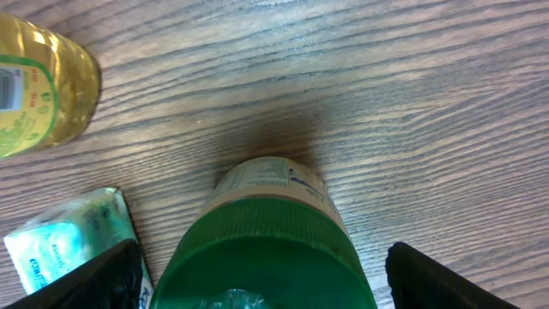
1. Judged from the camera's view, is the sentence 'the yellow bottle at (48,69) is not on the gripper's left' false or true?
false
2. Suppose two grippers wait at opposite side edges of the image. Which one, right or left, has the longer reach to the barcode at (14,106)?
right
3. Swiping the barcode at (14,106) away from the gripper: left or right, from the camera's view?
left
